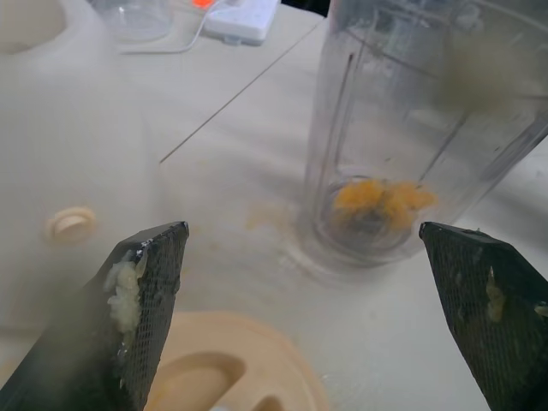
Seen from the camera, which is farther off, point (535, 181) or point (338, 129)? Point (535, 181).
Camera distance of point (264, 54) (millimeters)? 456 mm.
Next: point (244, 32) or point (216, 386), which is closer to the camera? Point (216, 386).
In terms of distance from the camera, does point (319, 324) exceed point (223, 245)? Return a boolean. False
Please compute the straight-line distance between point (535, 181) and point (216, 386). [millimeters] 374 mm.
